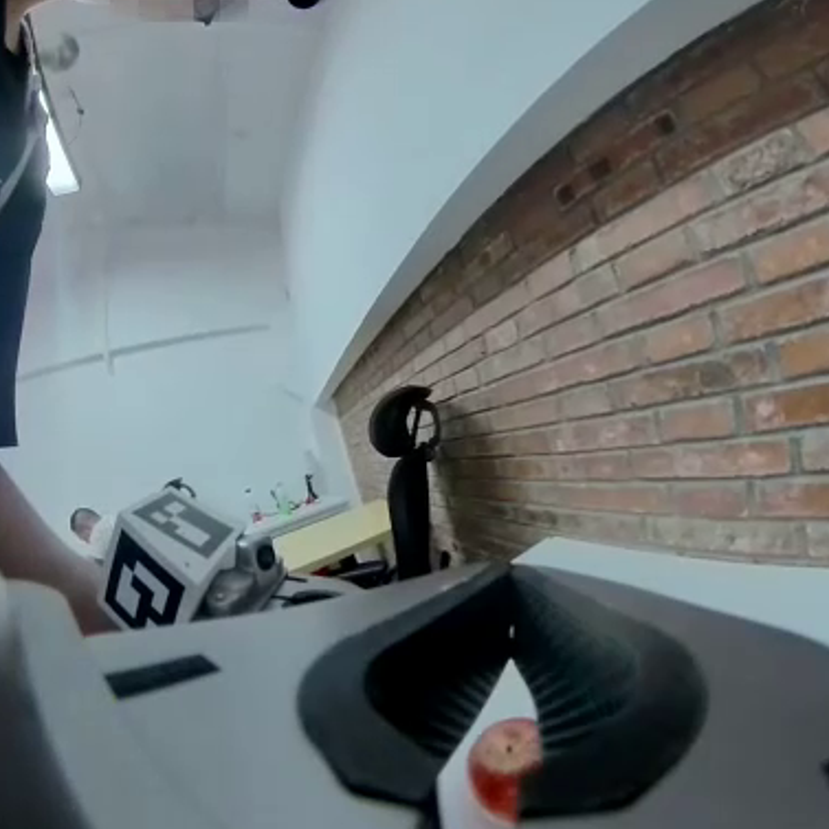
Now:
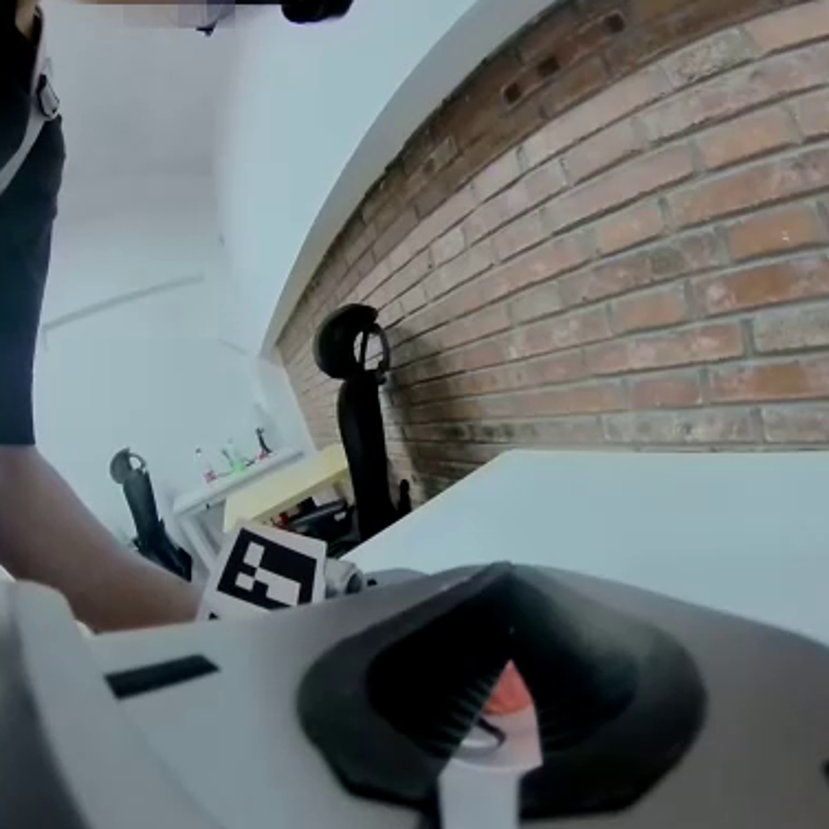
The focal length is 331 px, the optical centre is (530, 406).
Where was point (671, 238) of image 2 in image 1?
[722, 352]
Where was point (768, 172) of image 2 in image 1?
[821, 287]
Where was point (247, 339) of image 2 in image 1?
[305, 389]
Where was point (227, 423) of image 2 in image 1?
[279, 467]
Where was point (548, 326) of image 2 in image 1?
[596, 425]
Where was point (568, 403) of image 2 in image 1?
[613, 501]
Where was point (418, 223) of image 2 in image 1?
[474, 310]
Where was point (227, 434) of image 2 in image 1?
[277, 477]
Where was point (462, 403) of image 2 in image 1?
[508, 485]
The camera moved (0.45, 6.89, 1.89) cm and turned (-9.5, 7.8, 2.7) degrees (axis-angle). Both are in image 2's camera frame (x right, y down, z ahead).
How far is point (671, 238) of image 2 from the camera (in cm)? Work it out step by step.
In image 1: (722, 352)
Lens distortion: too large to triangulate
Depth by eye ~ 37.3 cm
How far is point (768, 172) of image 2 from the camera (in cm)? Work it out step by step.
In image 1: (821, 287)
Lens distortion: too large to triangulate
Depth by eye ~ 27.4 cm
